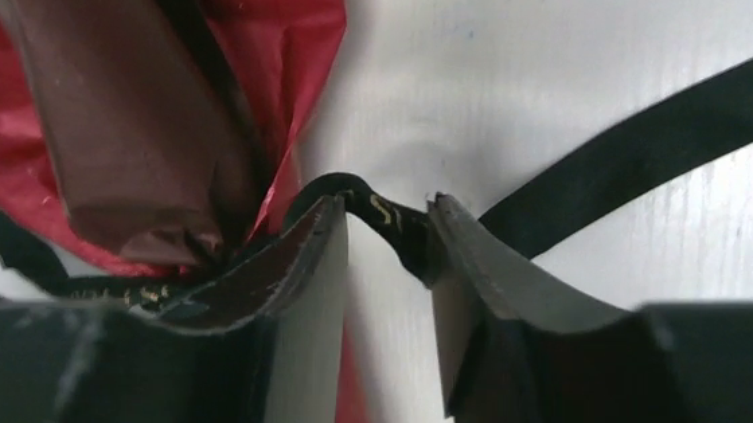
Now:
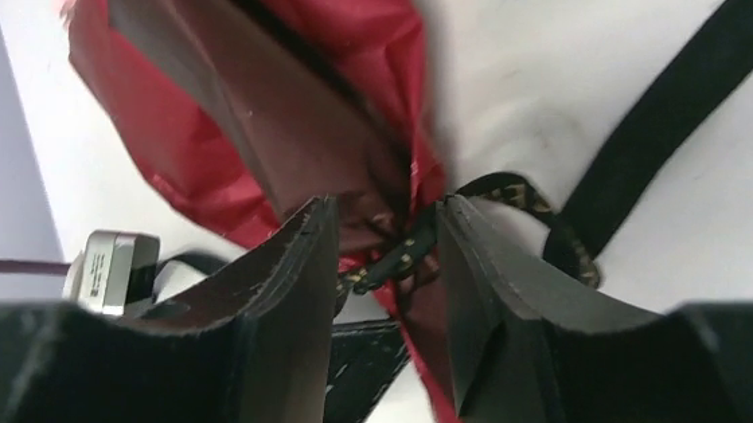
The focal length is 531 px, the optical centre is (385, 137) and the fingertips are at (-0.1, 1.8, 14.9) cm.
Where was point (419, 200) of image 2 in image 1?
[260, 230]
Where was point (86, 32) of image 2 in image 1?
out of view
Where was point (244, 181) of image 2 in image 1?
[27, 116]
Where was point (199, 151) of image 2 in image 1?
out of view
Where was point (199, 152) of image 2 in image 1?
out of view
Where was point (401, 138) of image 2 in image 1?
[265, 146]
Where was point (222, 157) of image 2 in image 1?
[3, 77]
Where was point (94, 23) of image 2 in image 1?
out of view
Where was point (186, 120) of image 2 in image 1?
out of view
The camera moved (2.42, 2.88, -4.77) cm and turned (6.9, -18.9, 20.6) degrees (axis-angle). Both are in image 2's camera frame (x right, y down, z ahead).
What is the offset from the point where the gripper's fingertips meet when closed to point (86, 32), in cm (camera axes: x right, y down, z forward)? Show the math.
Match in image 1: out of view, so can't triangulate
Depth ≈ 25.8 cm
Right of the camera = (x − centre x) × depth ÷ focal length = (86 − 385) × 25.8 ÷ 531 = -14.5 cm
Down from the camera = (y − centre y) × depth ÷ focal length = (32 − 137) × 25.8 ÷ 531 = -5.1 cm
Offset = (right, down, depth) − fingertips = (-14.5, -5.1, 25.8) − (-0.1, 1.8, 14.9) = (-14.4, -6.9, 10.9) cm
Is that point where the fingertips would close? no
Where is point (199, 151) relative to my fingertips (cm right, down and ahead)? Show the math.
Match in image 1: out of view, so can't triangulate
Depth ≈ 27.5 cm
Right of the camera = (x − centre x) × depth ÷ focal length = (199 − 385) × 27.5 ÷ 531 = -9.6 cm
Down from the camera = (y − centre y) × depth ÷ focal length = (151 − 137) × 27.5 ÷ 531 = 0.7 cm
Offset = (right, down, depth) − fingertips = (-9.6, 0.7, 27.5) − (-0.1, 1.8, 14.9) = (-9.5, -1.1, 12.6) cm
Is that point where the fingertips would close? no
